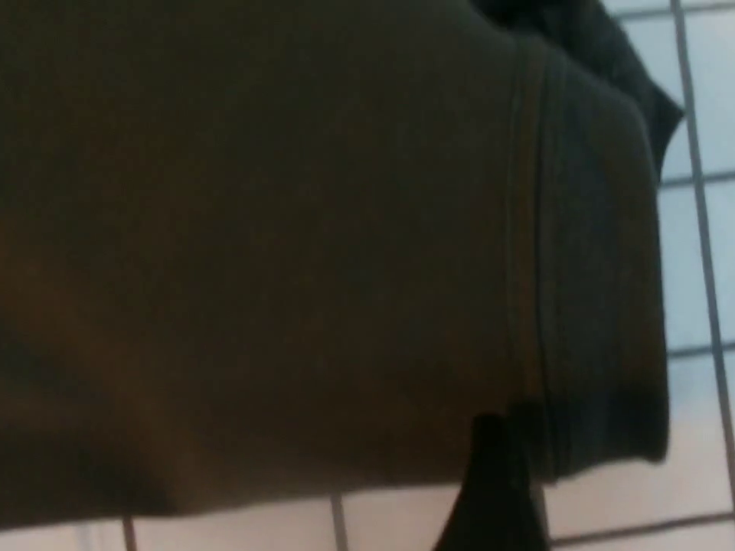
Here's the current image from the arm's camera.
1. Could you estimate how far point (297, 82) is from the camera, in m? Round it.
Around 0.13 m.
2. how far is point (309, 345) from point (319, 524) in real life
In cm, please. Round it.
Around 5 cm.
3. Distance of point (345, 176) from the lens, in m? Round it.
Around 0.13 m.
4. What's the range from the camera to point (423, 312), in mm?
Around 132 mm.
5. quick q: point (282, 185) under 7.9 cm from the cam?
No.
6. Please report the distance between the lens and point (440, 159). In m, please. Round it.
Around 0.13 m.
